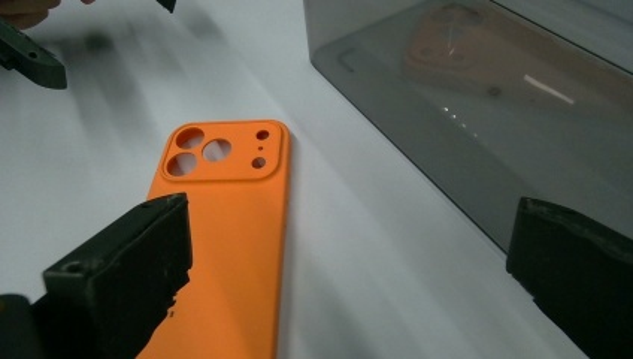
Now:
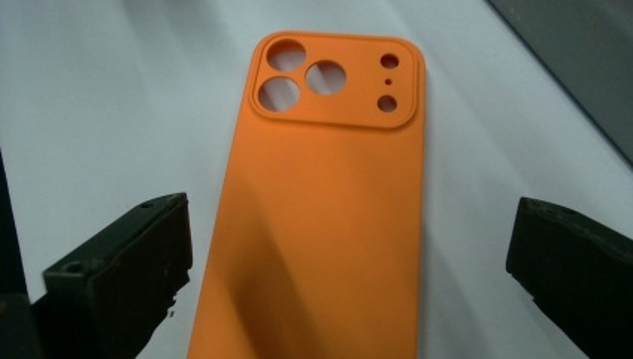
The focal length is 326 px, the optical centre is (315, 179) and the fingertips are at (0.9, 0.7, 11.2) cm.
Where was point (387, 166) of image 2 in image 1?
[257, 205]
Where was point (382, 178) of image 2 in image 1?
[254, 214]
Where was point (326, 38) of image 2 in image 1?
[219, 124]
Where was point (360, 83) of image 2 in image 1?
[240, 151]
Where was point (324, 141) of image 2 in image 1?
[213, 192]
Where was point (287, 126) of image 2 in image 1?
[187, 185]
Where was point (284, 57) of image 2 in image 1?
[190, 140]
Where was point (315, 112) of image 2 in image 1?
[207, 173]
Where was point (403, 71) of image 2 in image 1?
[272, 140]
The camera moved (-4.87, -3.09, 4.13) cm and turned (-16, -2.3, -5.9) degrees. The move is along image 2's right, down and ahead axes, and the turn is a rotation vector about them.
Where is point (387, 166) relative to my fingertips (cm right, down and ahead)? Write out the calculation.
Same point in image 1: (257, 205)
Lens distortion: small
Without the rotation = (257, 205) rotated by (16, 2.3, 5.9) degrees = (272, 108)
Shift in x = 272 - 387 = -115 px
Pixels from centre = 272 - 315 = -43 px
Depth = (focal length * move right - pixels from centre * move ahead) / shift = (326 * (-4.87) - (-43) * 4.13) / (-115) = (-1587.62 - (-177.59)) / (-115) = -1410.03 / (-115) = 12.3 cm
Right of the camera = (x - centre x) * depth / focal length = (387 - 315) * 12.3 / 326 = 2.7 cm
Down from the camera = (y - centre y) * depth / focal length = (166 - 179) * 12.3 / 326 = -0.5 cm
Offset = (right, down, depth) - fingertips = (2.7, -0.5, 12.3) - (0.9, 0.7, 11.2) = (1.8, -1.2, 1.1) cm
Would the fingertips close on that exact spot? maybe
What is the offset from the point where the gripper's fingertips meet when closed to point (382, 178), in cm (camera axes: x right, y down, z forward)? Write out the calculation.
Same point in image 1: (254, 214)
Lens distortion: small
Without the rotation = (254, 214) rotated by (16, 2.3, 5.9) degrees = (268, 117)
Shift in x = 268 - 382 = -114 px
Pixels from centre = 268 - 315 = -47 px
Depth = (focal length * move right - pixels from centre * move ahead) / shift = (326 * (-4.87) - (-47) * 4.13) / (-114) = (-1587.62 - (-194.11)) / (-114) = -1393.51 / (-114) = 12.2 cm
Right of the camera = (x - centre x) * depth / focal length = (382 - 315) * 12.2 / 326 = 2.5 cm
Down from the camera = (y - centre y) * depth / focal length = (178 - 179) * 12.2 / 326 = 0.0 cm
Offset = (right, down, depth) - fingertips = (2.5, 0.0, 12.2) - (0.9, 0.7, 11.2) = (1.6, -0.7, 1.0) cm
Would the fingertips close on that exact spot? maybe
